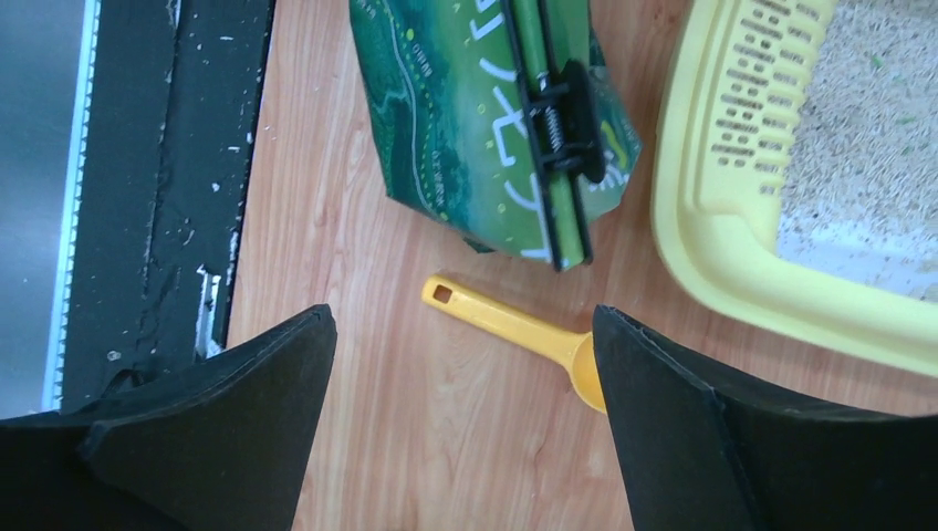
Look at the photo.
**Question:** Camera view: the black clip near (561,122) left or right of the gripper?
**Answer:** right

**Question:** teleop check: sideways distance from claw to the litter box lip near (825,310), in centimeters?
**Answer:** right by 19.6 cm

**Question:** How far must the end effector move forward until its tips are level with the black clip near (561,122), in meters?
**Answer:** 0.043 m

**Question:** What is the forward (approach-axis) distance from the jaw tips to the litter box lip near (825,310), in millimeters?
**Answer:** 58 mm

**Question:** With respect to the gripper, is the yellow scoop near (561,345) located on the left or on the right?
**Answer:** right

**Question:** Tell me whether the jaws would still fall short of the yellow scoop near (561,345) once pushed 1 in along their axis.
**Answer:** yes

